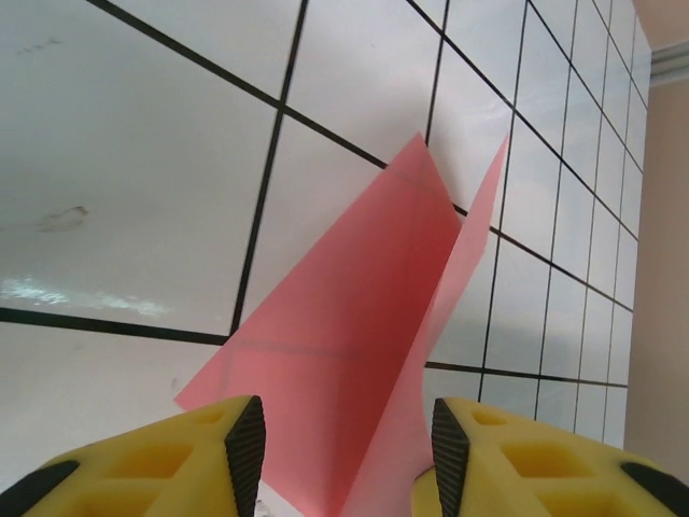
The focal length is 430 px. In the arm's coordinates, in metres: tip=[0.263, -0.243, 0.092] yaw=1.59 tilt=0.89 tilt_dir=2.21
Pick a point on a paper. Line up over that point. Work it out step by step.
Paper: at (334, 350)
Spot straight below the gripper: (183, 357)
Offset right in the picture ≈ 0.073 m
Offset up in the picture ≈ -0.007 m
Picture right, in the arm's axes = (cos(yaw), sin(yaw)) = (cos(1.59), sin(1.59)) = (-0.019, 1.000)
Picture up, in the arm's axes = (-sin(yaw), cos(yaw)) = (-1.000, -0.019)
Move = offset right · picture right + offset up · picture up = 0.073 · (-0.019, 1.000) + (-0.007) · (-1.000, -0.019) = (0.006, 0.073) m
New position = tip + move = (0.263, -0.243) + (0.006, 0.073) = (0.269, -0.170) m
Distance to move = √(0.006² + 0.073²) = 0.073 m
Lined up to begin with (within 0.02 m)? 0.073 ≥ 0.02, so no
